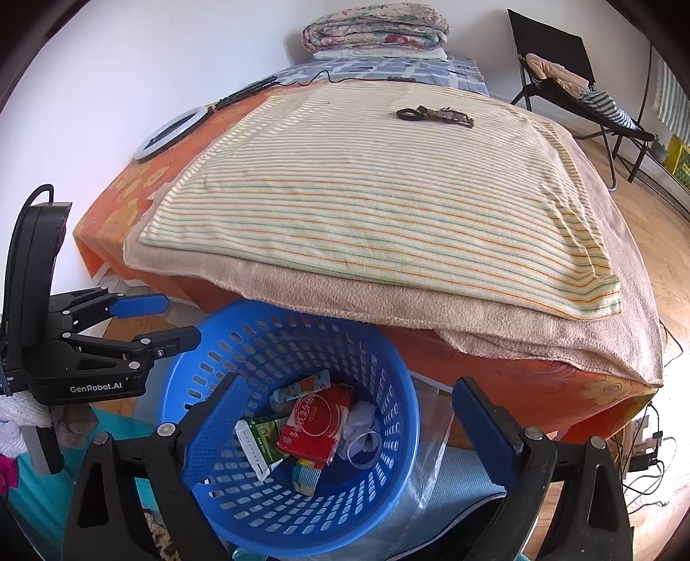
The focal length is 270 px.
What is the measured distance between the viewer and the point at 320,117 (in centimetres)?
33.8

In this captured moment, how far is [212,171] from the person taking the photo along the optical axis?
29.5 centimetres

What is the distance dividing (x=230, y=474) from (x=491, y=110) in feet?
2.253

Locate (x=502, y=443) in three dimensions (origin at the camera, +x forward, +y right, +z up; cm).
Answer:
(6.5, 4.9, -4.6)

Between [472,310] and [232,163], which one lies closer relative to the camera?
[472,310]

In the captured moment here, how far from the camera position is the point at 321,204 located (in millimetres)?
231

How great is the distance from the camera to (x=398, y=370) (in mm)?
204

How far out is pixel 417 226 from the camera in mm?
206

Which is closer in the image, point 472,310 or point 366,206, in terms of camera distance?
point 472,310

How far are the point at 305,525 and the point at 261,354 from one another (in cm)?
22.3

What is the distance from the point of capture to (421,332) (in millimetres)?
177

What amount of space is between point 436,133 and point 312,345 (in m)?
0.327

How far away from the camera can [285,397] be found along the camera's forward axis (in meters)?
0.394

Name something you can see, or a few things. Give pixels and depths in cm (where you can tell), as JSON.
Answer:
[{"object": "green carton", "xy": [263, 436], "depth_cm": 32.9}, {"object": "blue basket", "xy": [400, 436]}, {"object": "red packet", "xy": [317, 424], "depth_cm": 35.3}]

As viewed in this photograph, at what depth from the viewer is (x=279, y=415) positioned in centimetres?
37.7

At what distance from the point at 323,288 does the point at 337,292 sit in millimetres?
11

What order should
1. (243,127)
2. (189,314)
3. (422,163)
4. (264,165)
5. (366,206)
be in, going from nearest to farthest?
(366,206)
(422,163)
(264,165)
(243,127)
(189,314)

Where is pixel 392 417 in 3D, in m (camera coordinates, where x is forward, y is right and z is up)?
(0.259, 0.048, -0.125)
